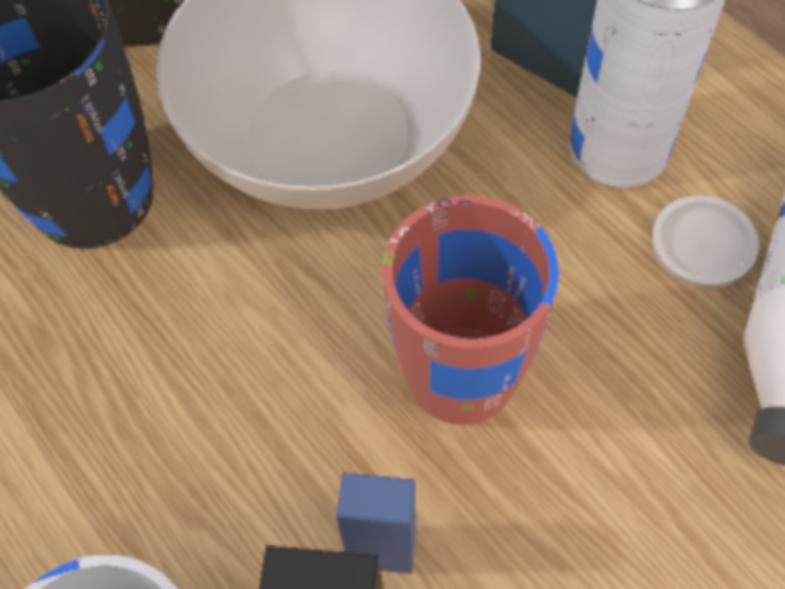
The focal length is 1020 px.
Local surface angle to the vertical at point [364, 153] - 90°
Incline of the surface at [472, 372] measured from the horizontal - 87°
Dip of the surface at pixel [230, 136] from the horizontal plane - 48°
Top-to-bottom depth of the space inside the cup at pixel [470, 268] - 93 mm
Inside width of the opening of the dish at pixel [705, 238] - 44 mm
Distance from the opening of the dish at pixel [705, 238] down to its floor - 6 mm
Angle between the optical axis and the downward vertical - 29°
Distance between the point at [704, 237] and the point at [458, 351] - 193 mm
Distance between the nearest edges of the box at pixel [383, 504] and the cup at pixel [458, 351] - 46 mm
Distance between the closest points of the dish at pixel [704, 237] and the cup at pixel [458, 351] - 88 mm
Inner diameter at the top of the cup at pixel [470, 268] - 61 mm
